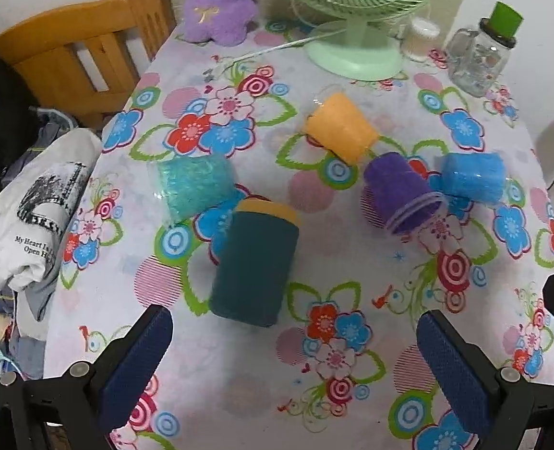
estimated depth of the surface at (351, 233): 31.6 centimetres
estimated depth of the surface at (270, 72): 41.8 centimetres
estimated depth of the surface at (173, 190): 26.8 centimetres
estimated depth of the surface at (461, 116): 39.1 centimetres
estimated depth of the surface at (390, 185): 27.9 centimetres
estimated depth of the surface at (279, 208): 26.7 centimetres
